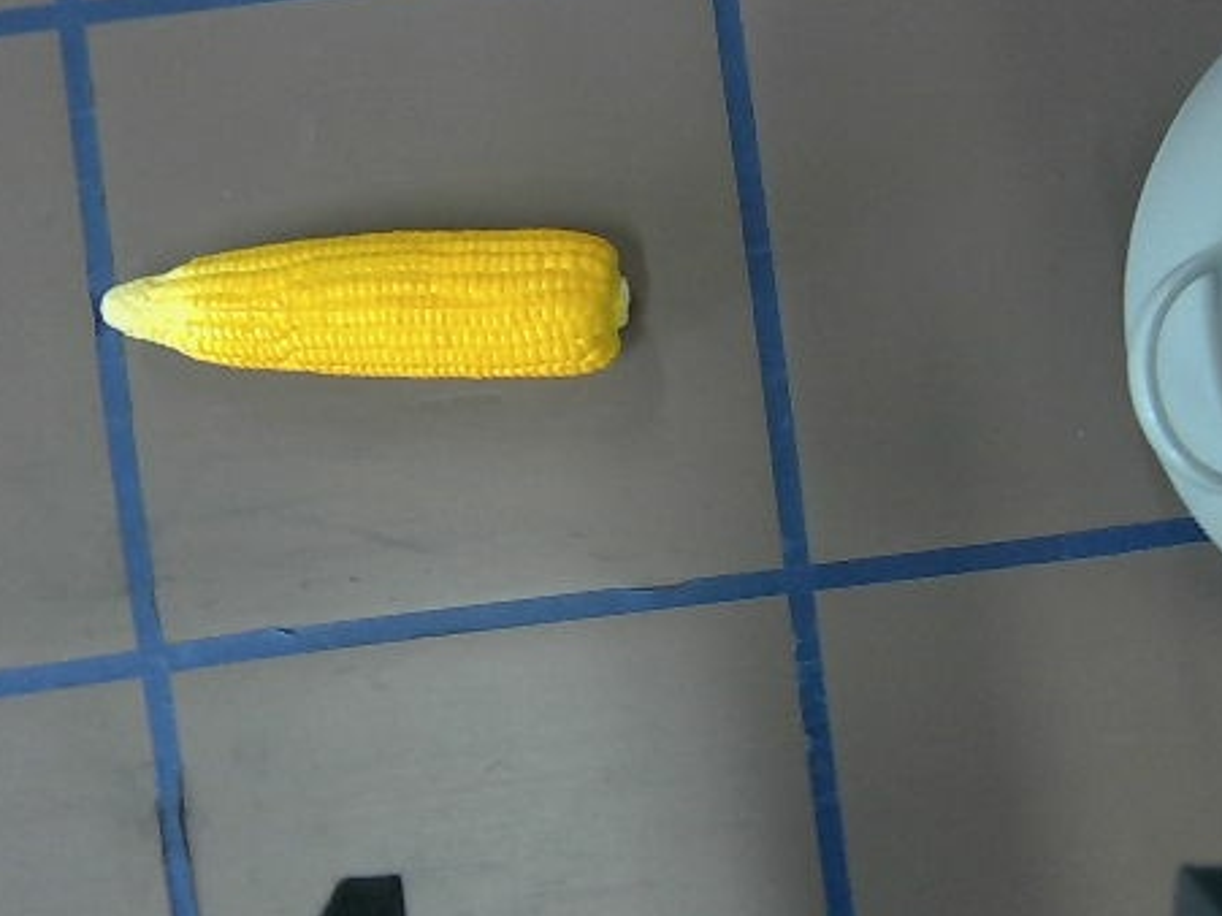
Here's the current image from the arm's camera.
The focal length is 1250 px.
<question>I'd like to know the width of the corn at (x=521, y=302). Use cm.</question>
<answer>4.6</answer>
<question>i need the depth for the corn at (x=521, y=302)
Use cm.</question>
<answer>41.1</answer>
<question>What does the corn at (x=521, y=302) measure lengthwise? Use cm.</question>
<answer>18.3</answer>
